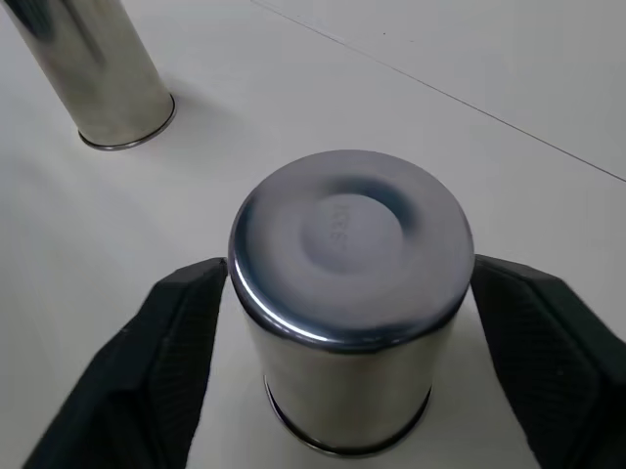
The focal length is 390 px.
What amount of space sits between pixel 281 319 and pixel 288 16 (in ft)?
0.994

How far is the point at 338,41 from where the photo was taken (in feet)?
0.912

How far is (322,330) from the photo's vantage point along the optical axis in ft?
0.228

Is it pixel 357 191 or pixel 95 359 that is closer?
pixel 95 359

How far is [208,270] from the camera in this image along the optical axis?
83 mm

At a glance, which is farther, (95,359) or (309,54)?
(309,54)

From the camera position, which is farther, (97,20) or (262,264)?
(97,20)

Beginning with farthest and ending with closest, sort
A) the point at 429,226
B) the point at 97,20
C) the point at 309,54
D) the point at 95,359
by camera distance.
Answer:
the point at 309,54
the point at 97,20
the point at 429,226
the point at 95,359

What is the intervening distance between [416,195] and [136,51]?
0.619 feet

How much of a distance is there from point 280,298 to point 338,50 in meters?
0.245

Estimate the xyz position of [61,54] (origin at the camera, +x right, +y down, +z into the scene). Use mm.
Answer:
(-121, -88, 187)

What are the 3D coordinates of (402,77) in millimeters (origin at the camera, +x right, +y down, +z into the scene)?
(61, -100, 246)

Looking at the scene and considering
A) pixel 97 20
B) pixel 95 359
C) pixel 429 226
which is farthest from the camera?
pixel 97 20

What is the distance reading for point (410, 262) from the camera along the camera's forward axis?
0.254 ft

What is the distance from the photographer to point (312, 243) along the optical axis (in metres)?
0.080

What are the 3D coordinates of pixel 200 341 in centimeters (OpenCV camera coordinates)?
(-2.1, 2.1, 7.6)

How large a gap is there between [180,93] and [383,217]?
214 millimetres

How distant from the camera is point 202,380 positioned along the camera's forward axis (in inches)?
3.10

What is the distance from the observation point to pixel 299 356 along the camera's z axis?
0.073m

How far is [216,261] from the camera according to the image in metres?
0.089

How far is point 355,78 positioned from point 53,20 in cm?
16.5

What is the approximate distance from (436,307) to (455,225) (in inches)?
0.78

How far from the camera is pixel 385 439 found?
0.102m
